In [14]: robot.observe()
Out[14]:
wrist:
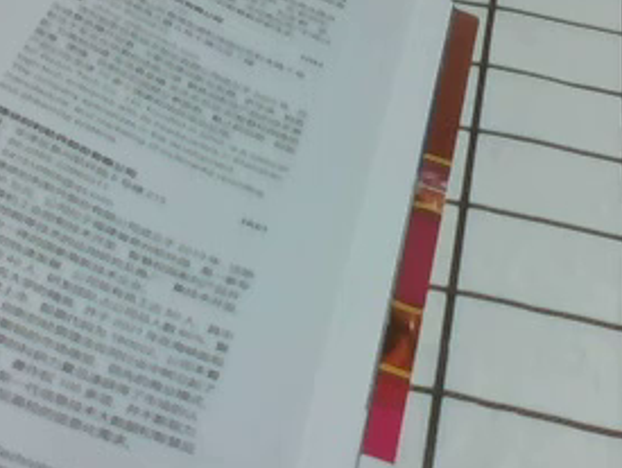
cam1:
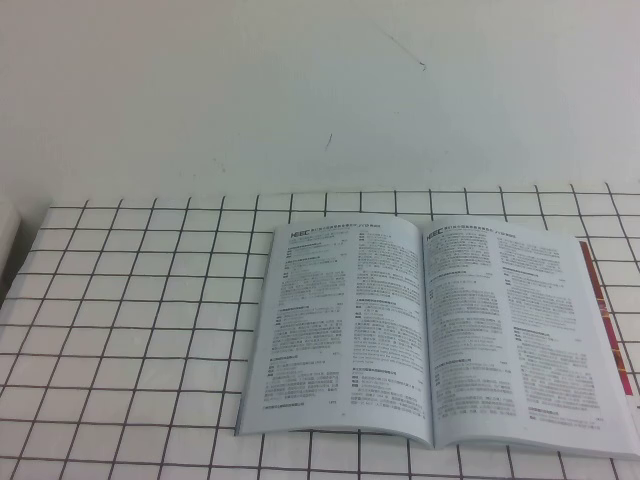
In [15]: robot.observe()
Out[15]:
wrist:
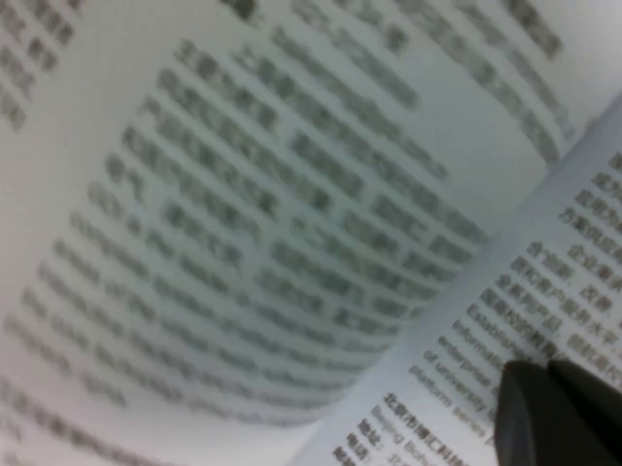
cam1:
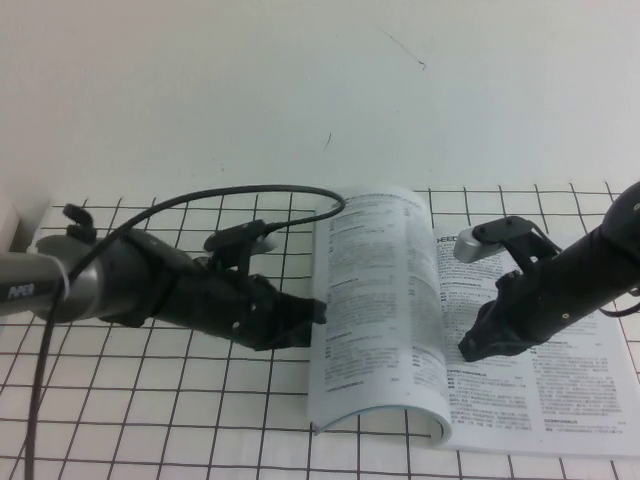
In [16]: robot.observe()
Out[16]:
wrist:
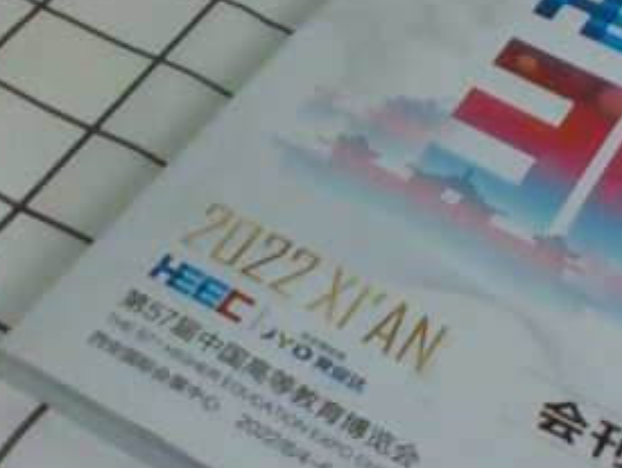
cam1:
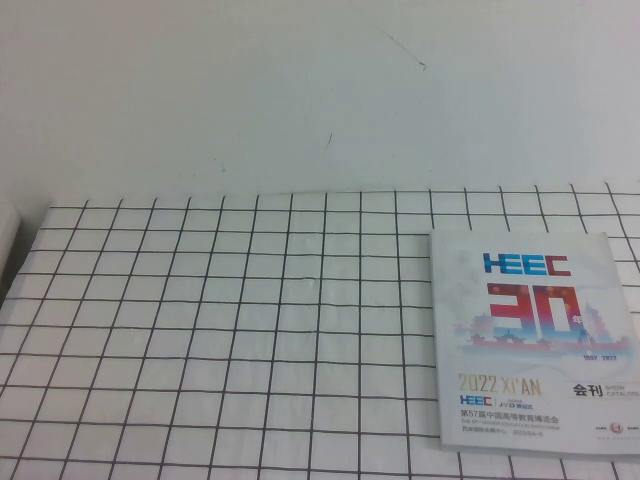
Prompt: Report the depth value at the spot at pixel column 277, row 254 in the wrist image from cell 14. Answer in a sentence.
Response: The spot at pixel column 277, row 254 in the wrist image from cell 14 sits about 35.5 cm away.

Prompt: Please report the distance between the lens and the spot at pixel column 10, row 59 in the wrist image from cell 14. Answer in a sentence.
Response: Its depth is about 37.6 cm.

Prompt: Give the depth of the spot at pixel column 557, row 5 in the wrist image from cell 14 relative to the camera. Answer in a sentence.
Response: The camera is 50.0 cm from the spot at pixel column 557, row 5 in the wrist image from cell 14.

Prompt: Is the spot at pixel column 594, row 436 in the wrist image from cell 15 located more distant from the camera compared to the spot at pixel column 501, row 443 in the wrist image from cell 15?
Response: No

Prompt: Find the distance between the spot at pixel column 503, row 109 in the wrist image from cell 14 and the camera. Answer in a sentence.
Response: That's 43.8 cm.

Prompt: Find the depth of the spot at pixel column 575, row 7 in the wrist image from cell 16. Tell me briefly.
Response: Depth: 50.0 cm.

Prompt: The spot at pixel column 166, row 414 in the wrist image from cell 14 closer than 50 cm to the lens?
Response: Yes

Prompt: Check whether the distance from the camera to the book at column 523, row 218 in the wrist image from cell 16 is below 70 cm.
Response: Yes

